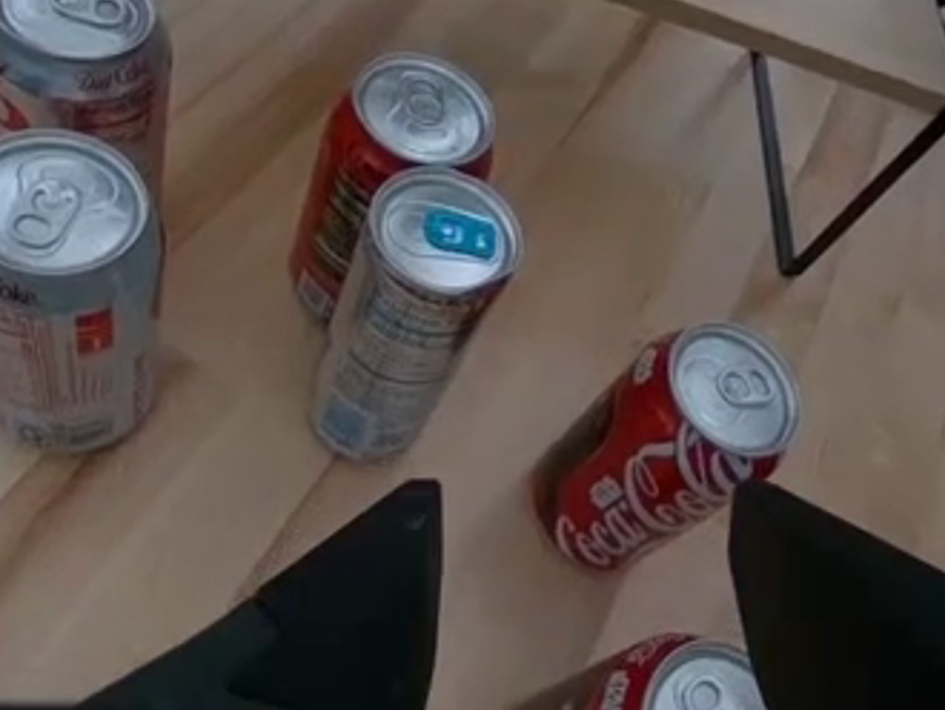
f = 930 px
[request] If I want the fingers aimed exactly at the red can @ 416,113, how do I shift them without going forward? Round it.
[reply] Move the gripper 4 cm left and 3 cm up.
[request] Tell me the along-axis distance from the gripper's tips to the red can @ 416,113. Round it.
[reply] Something like 26 cm.
